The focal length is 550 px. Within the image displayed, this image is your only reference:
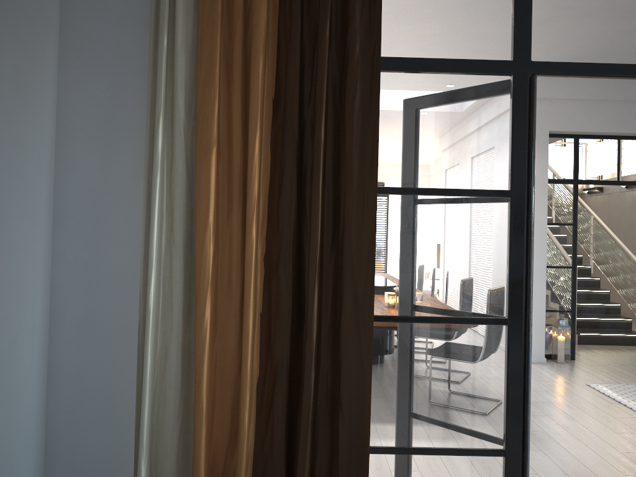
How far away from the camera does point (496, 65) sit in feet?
7.27

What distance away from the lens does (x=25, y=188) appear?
1.79m

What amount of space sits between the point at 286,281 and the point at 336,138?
518 millimetres

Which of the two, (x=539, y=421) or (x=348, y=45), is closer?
(x=348, y=45)

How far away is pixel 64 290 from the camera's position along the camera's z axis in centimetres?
197

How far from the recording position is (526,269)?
2200 mm

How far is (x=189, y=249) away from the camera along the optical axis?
1.93 metres

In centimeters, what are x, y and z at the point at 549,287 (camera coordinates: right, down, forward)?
(277, 76, 659)

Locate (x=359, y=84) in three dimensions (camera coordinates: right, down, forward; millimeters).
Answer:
(139, -472, 1858)

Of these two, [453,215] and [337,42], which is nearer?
[337,42]

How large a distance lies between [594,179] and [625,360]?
7.24 ft

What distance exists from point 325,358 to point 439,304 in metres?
0.59

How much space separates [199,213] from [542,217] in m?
5.46

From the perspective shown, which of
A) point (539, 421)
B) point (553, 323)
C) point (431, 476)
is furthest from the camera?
point (553, 323)

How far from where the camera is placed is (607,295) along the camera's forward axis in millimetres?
8445

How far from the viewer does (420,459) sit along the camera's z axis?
220 cm

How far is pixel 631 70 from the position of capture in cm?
222

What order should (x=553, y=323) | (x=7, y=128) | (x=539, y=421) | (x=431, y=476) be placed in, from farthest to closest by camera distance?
(x=553, y=323) > (x=539, y=421) > (x=431, y=476) > (x=7, y=128)

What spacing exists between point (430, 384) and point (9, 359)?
1.51 m

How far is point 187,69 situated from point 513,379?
5.64ft

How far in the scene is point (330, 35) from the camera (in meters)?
1.91

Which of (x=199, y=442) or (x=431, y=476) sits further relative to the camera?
(x=431, y=476)

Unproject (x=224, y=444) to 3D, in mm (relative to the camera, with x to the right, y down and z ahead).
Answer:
(-319, 751, 1877)
